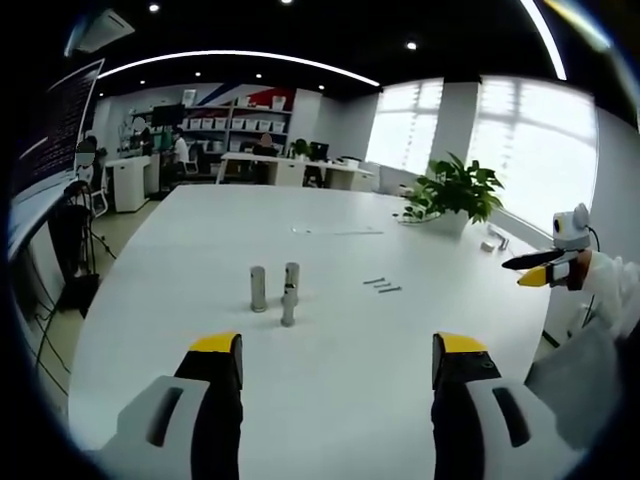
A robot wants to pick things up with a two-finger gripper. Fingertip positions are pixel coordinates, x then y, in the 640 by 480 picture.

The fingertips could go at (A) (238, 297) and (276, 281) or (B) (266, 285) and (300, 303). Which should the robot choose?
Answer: A

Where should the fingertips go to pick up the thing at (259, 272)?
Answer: [[243, 288], [272, 289]]

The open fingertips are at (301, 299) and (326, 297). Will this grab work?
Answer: No

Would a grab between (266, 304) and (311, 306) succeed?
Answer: Yes

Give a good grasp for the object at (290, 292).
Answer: [[266, 300], [312, 309]]

